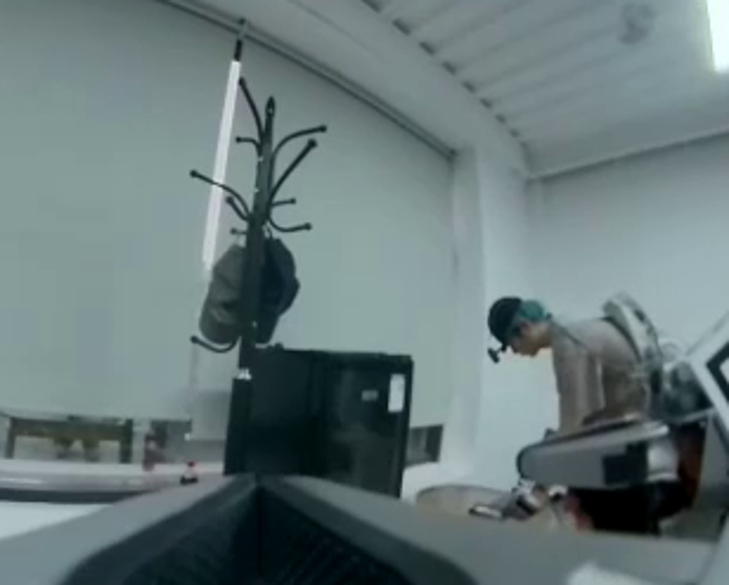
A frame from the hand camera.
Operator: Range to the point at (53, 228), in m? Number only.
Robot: 0.833
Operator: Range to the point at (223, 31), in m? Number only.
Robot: 1.386
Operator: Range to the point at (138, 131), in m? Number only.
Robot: 1.069
